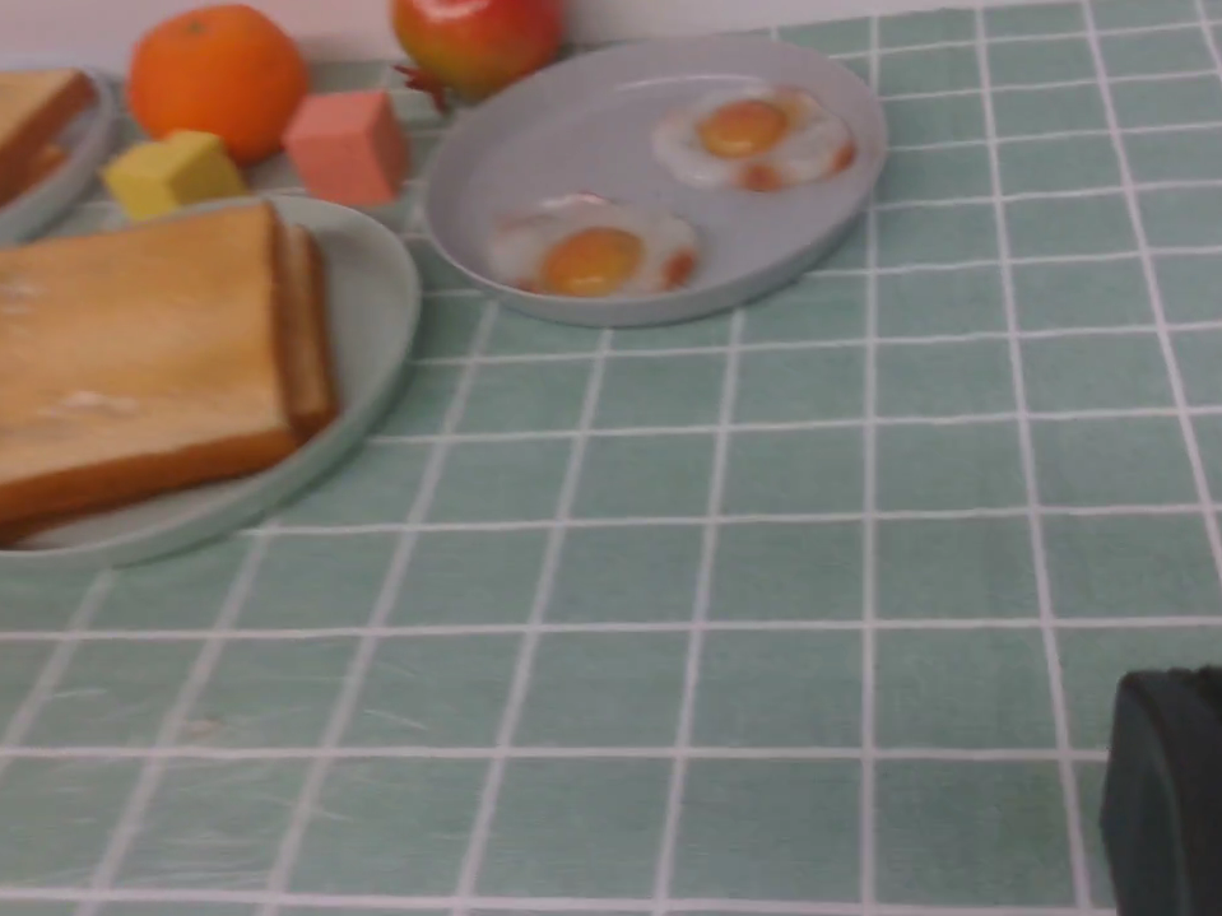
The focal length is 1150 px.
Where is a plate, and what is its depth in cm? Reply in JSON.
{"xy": [552, 142], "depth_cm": 51.5}
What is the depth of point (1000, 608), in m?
0.317
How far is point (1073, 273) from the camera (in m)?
0.412
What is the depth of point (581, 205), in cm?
46.6
